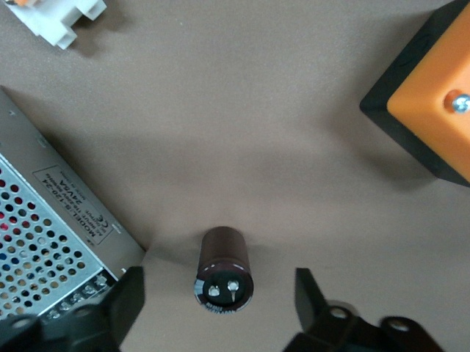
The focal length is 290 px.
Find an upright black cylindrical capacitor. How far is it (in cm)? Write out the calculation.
Position in the image: (224, 272)
Edges: (198, 266), (250, 274)
Size in pixels = √((250 − 198)² + (274 − 266)²) = 53 px
Physical size ≈ 2.7 cm
Distance = focal length × physical size / size in pixels = 290 × 2.7 / 53 = 14.8 cm
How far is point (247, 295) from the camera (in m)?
0.142
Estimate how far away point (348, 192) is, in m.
0.181
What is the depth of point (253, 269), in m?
0.191
